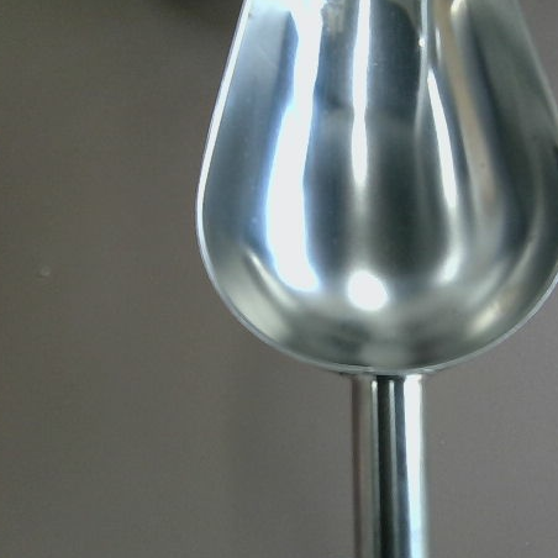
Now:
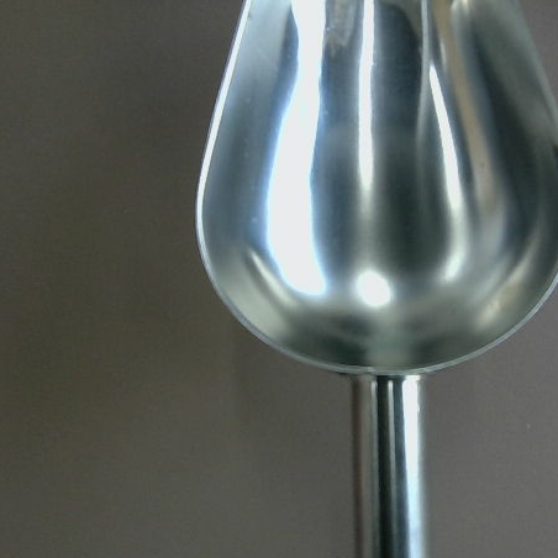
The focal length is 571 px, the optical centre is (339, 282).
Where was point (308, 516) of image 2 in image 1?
[290, 503]
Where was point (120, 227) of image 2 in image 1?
[165, 294]
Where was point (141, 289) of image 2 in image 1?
[178, 338]
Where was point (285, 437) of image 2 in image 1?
[276, 446]
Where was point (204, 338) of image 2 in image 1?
[221, 375]
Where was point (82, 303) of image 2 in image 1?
[134, 346]
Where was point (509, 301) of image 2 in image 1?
moved
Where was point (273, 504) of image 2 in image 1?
[265, 494]
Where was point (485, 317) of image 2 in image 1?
moved
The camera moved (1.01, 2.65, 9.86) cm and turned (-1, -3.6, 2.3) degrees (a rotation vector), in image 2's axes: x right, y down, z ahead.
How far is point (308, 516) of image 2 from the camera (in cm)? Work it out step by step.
In image 1: (290, 503)
Lens distortion: small
With the camera's turn undone = (290, 503) rotated by (1, 3.6, -2.3) degrees = (335, 492)
Parallax in x = 335 - 308 = 27 px
Pixels from centre = 335 - 339 = -4 px
Depth = (focal length * move right - pixels from centre * move ahead) / parallax = (571 * 1.01 - (-4) * 9.86) / 27 = (576.71 - (-39.44)) / 27 = 616.15 / 27 = 22.8 cm
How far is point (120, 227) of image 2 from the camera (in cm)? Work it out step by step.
In image 1: (165, 294)
Lens distortion: small
With the camera's turn undone = (165, 294) rotated by (1, 3.6, -2.3) degrees = (204, 290)
Parallax in x = 204 - 120 = 84 px
Pixels from centre = 204 - 339 = -135 px
Depth = (focal length * move right - pixels from centre * move ahead) / parallax = (571 * 1.01 - (-135) * 9.86) / 84 = (576.71 - (-1331.1)) / 84 = 1907.81 / 84 = 22.7 cm
